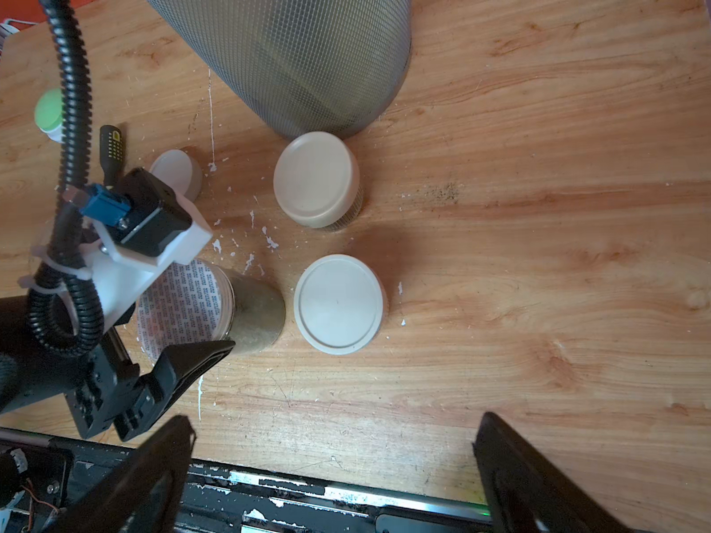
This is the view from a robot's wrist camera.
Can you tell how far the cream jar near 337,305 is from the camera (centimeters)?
Approximately 25.5 cm.
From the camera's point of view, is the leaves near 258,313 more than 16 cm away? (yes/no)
Yes.
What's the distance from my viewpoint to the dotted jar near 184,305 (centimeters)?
Approximately 22.8 cm.
